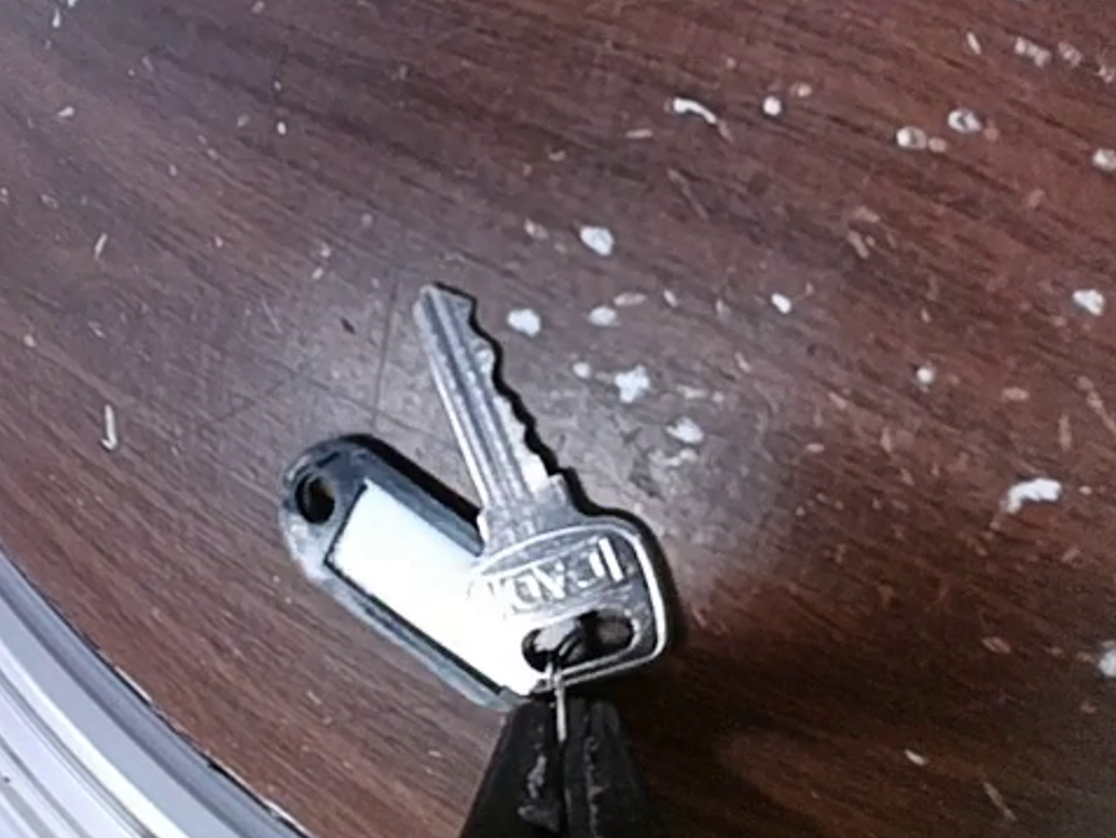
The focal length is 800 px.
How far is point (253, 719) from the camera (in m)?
0.12
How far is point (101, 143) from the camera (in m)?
0.12
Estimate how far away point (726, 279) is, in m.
0.09
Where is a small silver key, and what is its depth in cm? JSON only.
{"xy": [553, 567], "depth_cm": 9.4}
